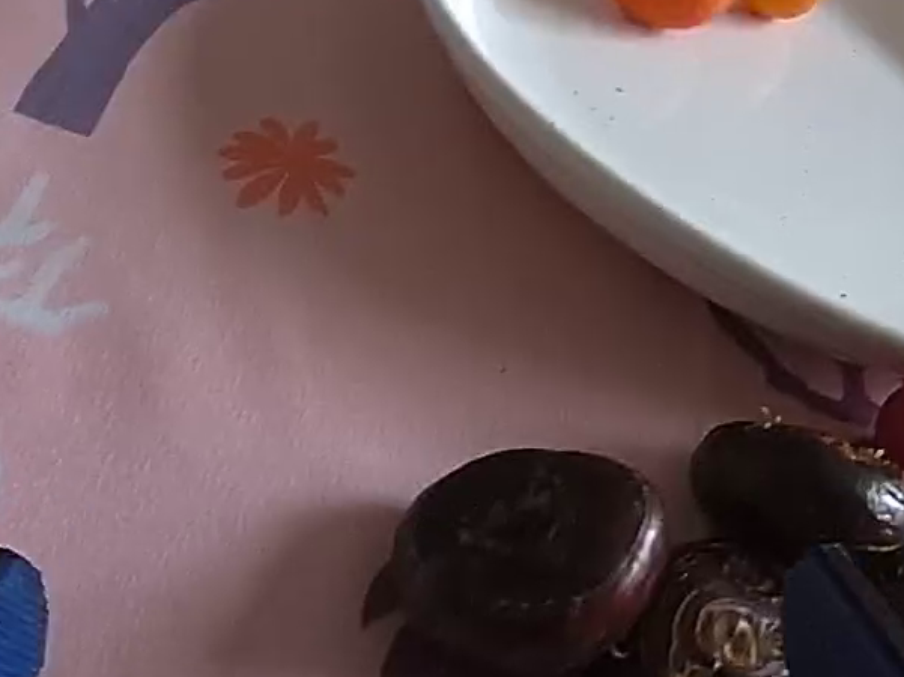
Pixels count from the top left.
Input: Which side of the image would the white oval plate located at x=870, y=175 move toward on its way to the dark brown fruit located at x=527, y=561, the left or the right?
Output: left
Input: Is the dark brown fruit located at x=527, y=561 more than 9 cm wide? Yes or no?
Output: No.
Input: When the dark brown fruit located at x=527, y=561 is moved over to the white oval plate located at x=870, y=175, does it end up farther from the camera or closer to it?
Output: farther
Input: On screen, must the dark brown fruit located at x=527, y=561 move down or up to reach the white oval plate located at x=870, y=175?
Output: up
